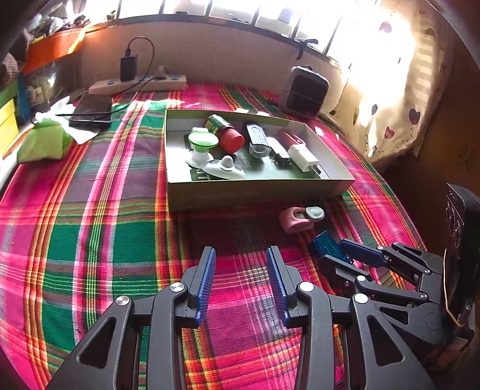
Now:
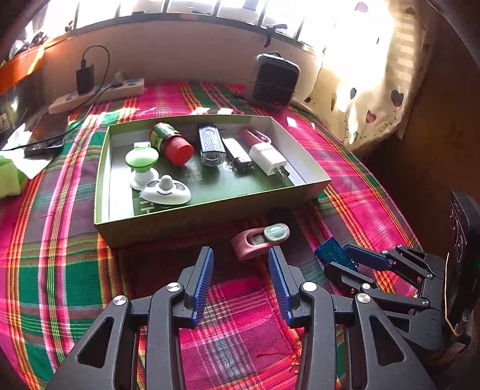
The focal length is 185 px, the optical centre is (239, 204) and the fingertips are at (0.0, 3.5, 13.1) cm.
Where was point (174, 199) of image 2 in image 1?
[233, 176]
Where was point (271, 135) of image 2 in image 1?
[305, 139]
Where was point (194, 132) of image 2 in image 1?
[240, 128]
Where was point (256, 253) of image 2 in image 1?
[298, 228]
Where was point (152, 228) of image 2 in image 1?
[217, 195]
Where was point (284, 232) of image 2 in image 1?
[321, 213]
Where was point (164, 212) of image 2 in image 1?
[227, 184]
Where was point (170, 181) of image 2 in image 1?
[231, 161]
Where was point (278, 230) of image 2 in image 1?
[316, 210]
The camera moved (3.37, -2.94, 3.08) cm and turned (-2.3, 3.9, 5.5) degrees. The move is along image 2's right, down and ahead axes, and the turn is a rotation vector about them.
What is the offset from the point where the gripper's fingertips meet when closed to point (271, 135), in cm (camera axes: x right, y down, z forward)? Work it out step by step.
Same point in image 1: (305, 139)
Lens distortion: too large to triangulate
Depth ≈ 28.3 cm
Right of the camera ≈ 5.2 cm
Down from the camera ≈ -11.2 cm
From the fingertips = (right, down, depth) - fingertips = (5.2, -11.2, 28.3) - (0.0, 3.5, 13.1) = (5.2, -14.7, 15.2) cm
Between the fingers? no
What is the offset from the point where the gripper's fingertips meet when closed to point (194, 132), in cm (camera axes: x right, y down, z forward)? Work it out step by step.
Same point in image 1: (240, 128)
Lens distortion: too large to triangulate
Depth ≈ 23.7 cm
Right of the camera ≈ -6.2 cm
Down from the camera ≈ -9.8 cm
From the fingertips = (right, down, depth) - fingertips = (-6.2, -9.8, 23.7) - (0.0, 3.5, 13.1) = (-6.2, -13.3, 10.6) cm
Between the fingers? no
